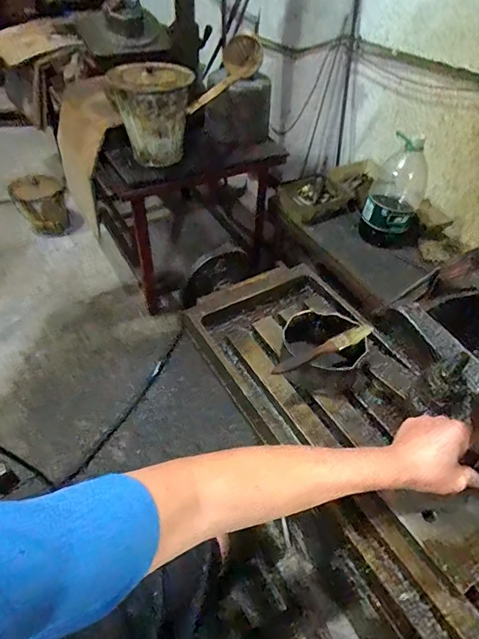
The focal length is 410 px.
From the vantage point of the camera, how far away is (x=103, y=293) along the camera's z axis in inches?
71.84

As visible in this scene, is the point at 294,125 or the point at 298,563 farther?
the point at 294,125

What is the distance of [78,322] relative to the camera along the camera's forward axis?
1.74 m

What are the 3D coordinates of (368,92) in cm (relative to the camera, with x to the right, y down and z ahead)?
(58.3, -102.5, 184.3)

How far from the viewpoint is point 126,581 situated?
0.26 meters

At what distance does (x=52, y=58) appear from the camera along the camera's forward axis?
68.50 inches

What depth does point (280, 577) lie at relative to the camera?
552 mm

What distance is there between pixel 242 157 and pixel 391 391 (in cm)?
123.7

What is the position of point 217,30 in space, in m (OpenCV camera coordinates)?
(-0.096, -1.247, 1.757)

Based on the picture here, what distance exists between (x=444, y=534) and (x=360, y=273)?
1173mm

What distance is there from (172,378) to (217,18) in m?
1.53

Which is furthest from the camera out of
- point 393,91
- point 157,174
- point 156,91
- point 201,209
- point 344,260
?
point 201,209

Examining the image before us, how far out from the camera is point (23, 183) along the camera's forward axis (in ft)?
6.36

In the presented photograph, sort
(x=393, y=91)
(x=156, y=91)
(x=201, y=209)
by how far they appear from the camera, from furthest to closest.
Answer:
1. (x=201, y=209)
2. (x=393, y=91)
3. (x=156, y=91)

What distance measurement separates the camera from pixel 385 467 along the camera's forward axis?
0.39 metres

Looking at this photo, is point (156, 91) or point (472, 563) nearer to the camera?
point (472, 563)

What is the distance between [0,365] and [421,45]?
6.616 feet

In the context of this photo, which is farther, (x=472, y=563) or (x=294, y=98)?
(x=294, y=98)

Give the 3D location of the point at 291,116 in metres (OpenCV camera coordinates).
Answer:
(0.250, -0.976, 1.957)

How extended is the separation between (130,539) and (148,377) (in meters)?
1.33

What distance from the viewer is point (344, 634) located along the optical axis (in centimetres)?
50.3

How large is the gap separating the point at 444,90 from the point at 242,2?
1203 millimetres

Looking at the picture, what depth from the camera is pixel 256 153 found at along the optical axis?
5.095ft
